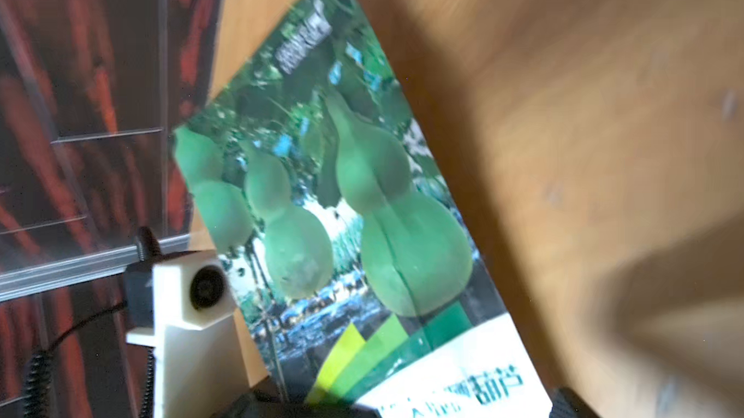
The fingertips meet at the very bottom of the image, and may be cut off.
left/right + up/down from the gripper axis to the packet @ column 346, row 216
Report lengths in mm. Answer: 19 mm to the left; 24 mm up.
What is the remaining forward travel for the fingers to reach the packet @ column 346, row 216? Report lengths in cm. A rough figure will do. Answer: 6 cm.
